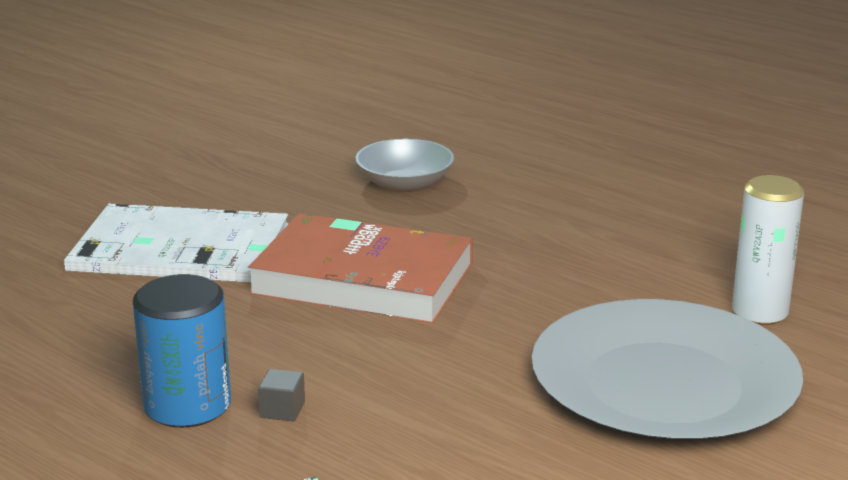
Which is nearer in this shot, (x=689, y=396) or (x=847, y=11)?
(x=689, y=396)

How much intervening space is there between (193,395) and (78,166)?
59.5cm

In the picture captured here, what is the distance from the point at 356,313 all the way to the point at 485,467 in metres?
0.277

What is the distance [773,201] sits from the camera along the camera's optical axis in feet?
4.234

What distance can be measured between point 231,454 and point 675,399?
0.378m

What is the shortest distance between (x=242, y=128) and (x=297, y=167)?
0.481 ft

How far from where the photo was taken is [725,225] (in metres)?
1.545

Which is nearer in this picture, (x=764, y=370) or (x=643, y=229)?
(x=764, y=370)

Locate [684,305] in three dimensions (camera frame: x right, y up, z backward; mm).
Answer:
(243, -61, -1340)

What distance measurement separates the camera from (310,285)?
1381 mm

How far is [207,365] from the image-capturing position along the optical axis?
3.855 ft

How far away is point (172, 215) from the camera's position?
5.055 feet

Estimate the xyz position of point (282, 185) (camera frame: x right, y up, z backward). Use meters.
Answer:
(-0.162, 0.062, -1.641)

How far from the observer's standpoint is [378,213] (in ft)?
5.161

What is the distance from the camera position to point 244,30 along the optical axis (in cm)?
215.4

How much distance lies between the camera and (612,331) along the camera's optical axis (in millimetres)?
1319

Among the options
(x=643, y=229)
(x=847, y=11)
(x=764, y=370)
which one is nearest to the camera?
(x=764, y=370)
